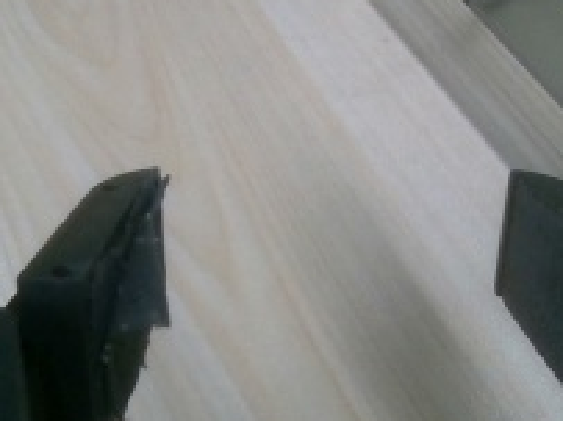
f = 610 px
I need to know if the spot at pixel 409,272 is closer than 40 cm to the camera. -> Yes
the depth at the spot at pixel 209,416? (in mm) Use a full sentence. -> In this image, the depth of the spot at pixel 209,416 is roughly 146 mm.
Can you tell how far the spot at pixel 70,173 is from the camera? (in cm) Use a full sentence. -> From the viewpoint of this photo, the spot at pixel 70,173 is 16.9 cm away.
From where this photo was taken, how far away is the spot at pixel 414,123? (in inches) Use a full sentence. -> From the lens, the spot at pixel 414,123 is about 6.2 in away.
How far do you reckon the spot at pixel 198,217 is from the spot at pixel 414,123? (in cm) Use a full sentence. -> The segment joining the spot at pixel 198,217 and the spot at pixel 414,123 has a length of 6.2 cm.
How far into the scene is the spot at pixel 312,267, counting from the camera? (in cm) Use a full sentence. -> From where the picture was taken, the spot at pixel 312,267 is about 15.2 cm away.
